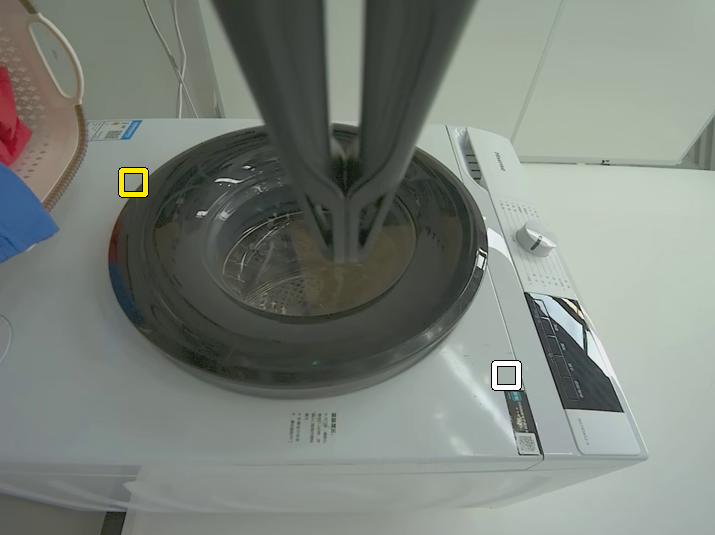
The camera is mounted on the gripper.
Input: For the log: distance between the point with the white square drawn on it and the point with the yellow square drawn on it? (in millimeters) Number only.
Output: 605
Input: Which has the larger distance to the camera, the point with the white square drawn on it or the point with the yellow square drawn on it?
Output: point with the yellow square drawn on it
